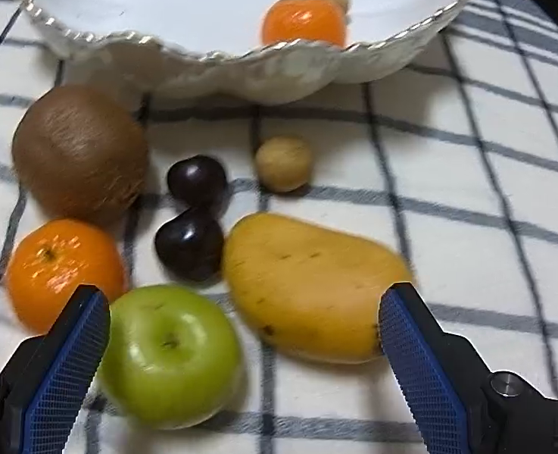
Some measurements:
depth from camera for the spot at (347, 377)
Use cm. Format: JSON
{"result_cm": 17.1}
Which has the larger distance to the camera, the spot at (79, 367) or the spot at (151, 15)? Format: JSON
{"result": "spot at (151, 15)"}
How do the spot at (406, 9) and the spot at (473, 201) compare, which is closer to the camera? Format: JSON
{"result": "spot at (473, 201)"}
Please report the distance between the lens and the spot at (1, 164). Use cm. Format: JSON
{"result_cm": 21.0}
From this vantage point, how far off is the spot at (475, 45) (cm)? Format: JSON
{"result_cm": 28.6}
